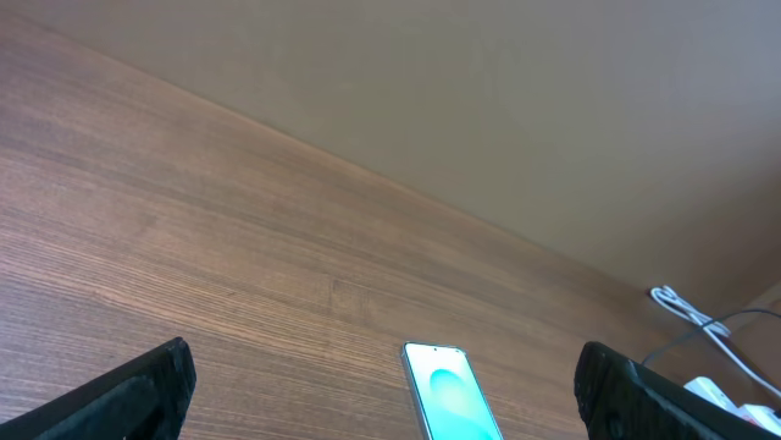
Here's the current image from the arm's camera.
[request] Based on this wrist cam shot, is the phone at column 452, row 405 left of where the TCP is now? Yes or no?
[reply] no
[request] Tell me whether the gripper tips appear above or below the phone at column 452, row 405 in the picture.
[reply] above
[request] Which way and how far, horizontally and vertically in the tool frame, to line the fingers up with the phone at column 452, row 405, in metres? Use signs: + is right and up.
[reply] 0.050, -0.203
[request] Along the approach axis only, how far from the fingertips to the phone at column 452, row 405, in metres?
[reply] 0.151
